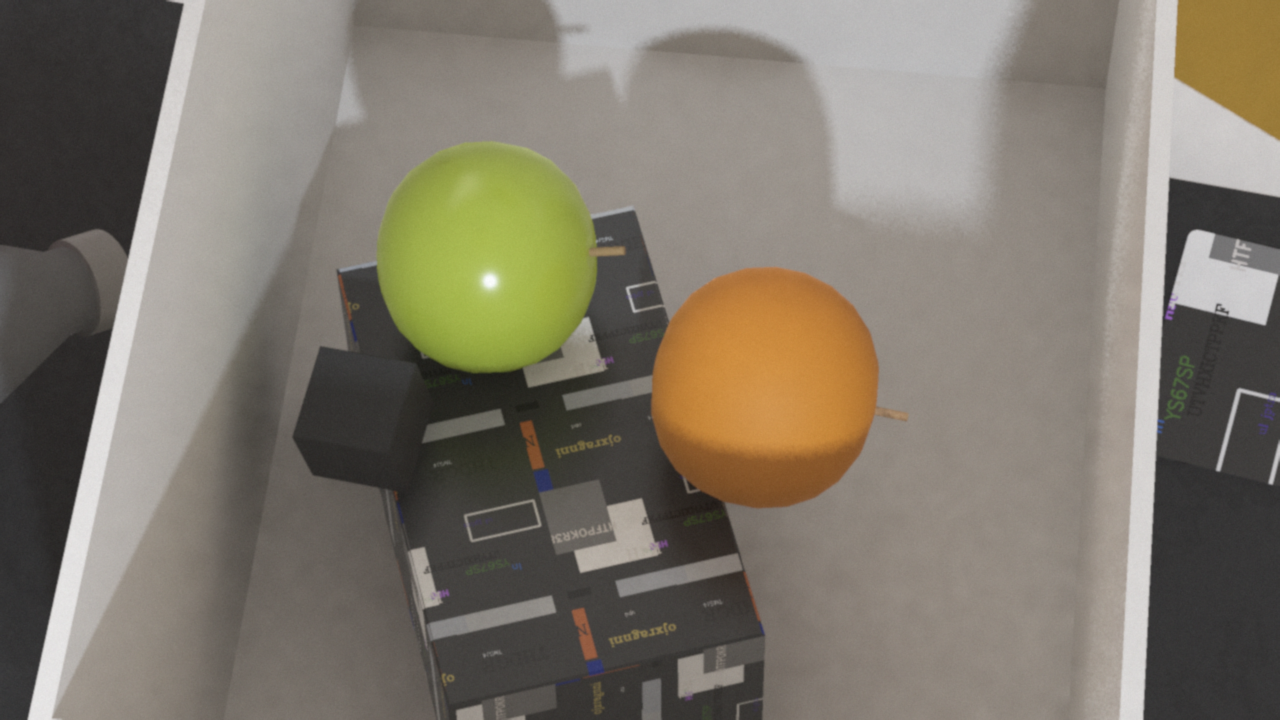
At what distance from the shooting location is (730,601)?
1.099 metres

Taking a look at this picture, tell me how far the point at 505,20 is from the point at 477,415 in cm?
19.5

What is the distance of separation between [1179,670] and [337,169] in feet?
1.041

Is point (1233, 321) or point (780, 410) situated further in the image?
point (1233, 321)

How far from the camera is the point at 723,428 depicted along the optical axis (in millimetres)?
1073

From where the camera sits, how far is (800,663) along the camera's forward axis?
1.164 m

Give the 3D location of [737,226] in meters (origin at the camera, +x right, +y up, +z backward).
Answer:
(0.031, 0.043, -1.248)

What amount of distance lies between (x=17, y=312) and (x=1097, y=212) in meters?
0.351

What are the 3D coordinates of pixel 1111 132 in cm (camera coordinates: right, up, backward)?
(14.7, 7.1, -120.9)

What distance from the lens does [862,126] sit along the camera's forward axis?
126.8cm

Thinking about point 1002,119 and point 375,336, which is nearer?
point 375,336

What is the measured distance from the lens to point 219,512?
3.664ft

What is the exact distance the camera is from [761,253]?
124.2cm

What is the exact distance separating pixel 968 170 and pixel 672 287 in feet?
0.347

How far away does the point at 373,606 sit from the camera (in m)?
1.175

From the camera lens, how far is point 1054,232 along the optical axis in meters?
1.245

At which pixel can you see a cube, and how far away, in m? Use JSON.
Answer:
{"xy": [363, 419], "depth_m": 1.099}

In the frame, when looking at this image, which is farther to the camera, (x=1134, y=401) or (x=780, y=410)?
(x=780, y=410)
